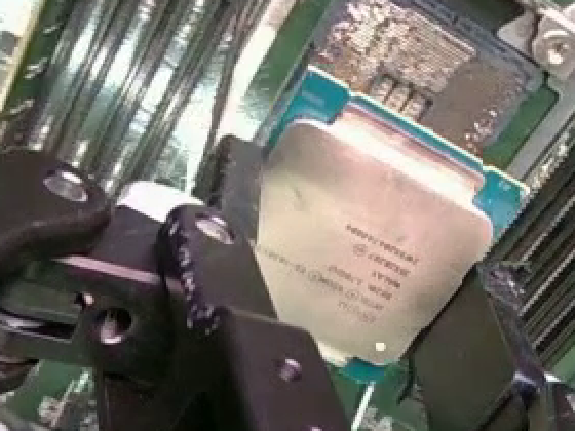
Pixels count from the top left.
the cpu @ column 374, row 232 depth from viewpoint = 14.5 centimetres
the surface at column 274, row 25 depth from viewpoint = 19.4 centimetres
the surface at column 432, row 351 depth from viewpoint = 15.0 centimetres
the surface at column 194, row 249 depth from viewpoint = 10.4 centimetres
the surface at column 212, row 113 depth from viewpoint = 20.4 centimetres
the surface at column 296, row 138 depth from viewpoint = 13.7 centimetres
